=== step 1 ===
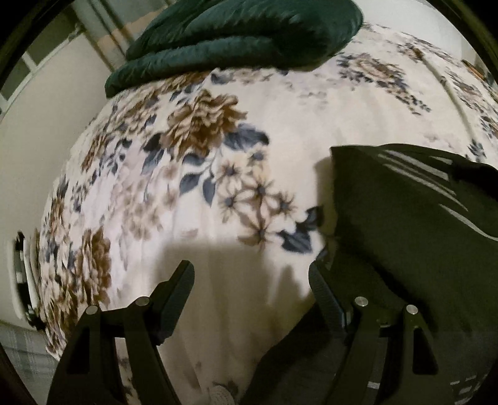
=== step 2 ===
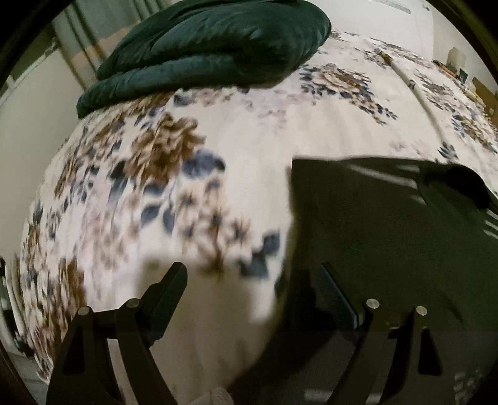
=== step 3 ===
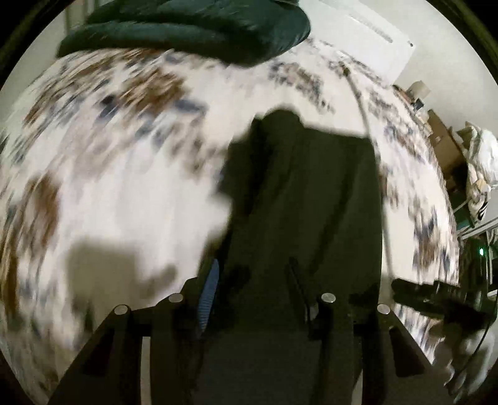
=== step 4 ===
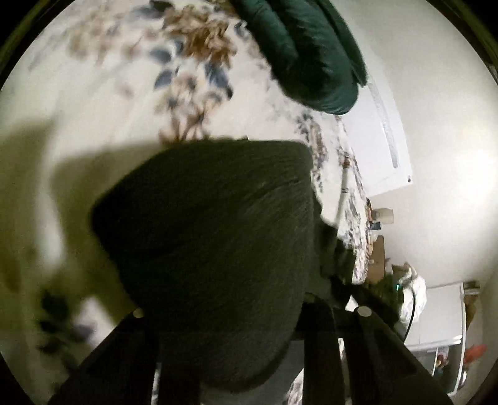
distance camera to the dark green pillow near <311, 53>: 266 mm
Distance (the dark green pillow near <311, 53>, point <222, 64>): 206 mm
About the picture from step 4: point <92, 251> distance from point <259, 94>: 288 mm
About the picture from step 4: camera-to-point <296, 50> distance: 278 mm
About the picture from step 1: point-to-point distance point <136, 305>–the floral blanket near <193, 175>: 167 mm
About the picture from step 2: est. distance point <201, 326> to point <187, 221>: 104 mm
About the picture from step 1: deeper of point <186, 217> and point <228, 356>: point <186, 217>
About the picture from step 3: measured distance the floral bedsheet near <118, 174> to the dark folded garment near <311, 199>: 244 mm
